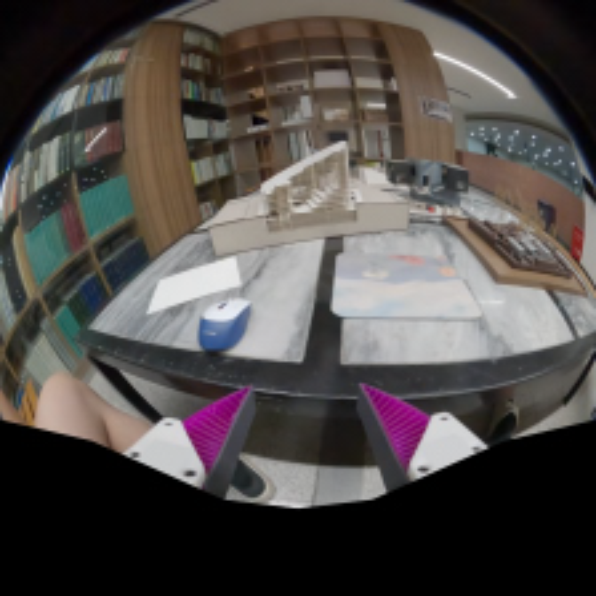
Distance (the dark table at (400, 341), the pale mat at (405, 278)): 17 cm.
the small blue-and-white mouse grip opening: 6 cm.
camera-to-small blue-and-white mouse distance: 31 cm.
distance the small blue-and-white mouse at (227, 320) to the white sheet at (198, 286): 20 cm.
